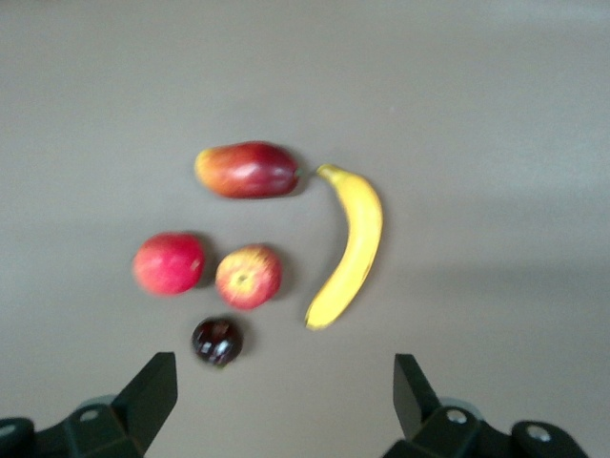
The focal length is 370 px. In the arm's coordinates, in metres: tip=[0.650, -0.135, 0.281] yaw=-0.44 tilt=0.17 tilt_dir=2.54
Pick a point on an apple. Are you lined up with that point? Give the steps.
Apple: at (168, 262)
Going straight down, the gripper lands at: (337, 274)
Offset right in the picture ≈ -0.187 m
Offset up in the picture ≈ 0.017 m
Picture right, in the arm's axes = (cos(yaw), sin(yaw)) = (cos(-0.44), sin(-0.44)) = (0.905, -0.426)
Picture up, in the arm's axes = (-sin(yaw), cos(yaw)) = (0.426, 0.905)
Move = offset right · picture right + offset up · picture up = -0.187 · (0.905, -0.426) + 0.017 · (0.426, 0.905) = (-0.162, 0.095) m
Goal = tip + move = (0.650, -0.135) + (-0.162, 0.095) = (0.488, -0.040) m
Distance to move = √((-0.162)² + 0.095²) = 0.188 m
Lined up (within 0.02 m)? 0.188 ≥ 0.02, so no
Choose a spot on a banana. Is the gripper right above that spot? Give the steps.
Banana: at (358, 199)
Going straight down, the gripper lands at: (337, 274)
Offset right in the picture ≈ 0.024 m
Offset up in the picture ≈ 0.083 m
Picture right, in the arm's axes = (cos(yaw), sin(yaw)) = (cos(-0.44), sin(-0.44)) = (0.905, -0.426)
Picture up, in the arm's axes = (-sin(yaw), cos(yaw)) = (0.426, 0.905)
Move = offset right · picture right + offset up · picture up = 0.024 · (0.905, -0.426) + 0.083 · (0.426, 0.905) = (0.057, 0.065) m
Goal = tip + move = (0.650, -0.135) + (0.057, 0.065) = (0.707, -0.070) m
Distance to move = √(0.057² + 0.065²) = 0.086 m
Lined up (within 0.02 m)? 0.086 ≥ 0.02, so no
